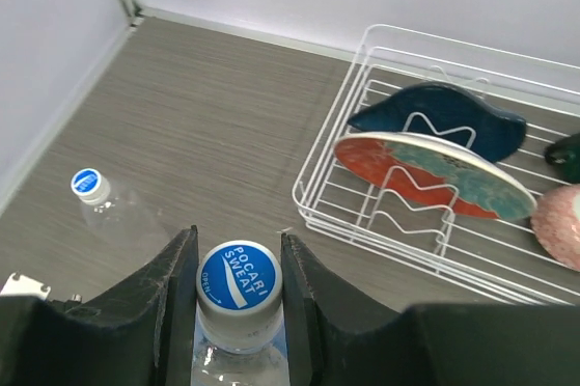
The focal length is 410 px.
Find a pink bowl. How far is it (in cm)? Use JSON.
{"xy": [555, 219], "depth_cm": 47.5}
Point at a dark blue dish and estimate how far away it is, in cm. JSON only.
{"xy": [447, 105], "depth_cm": 48.2}
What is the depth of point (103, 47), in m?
0.815
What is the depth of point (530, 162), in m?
0.558
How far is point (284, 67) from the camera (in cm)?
70.1
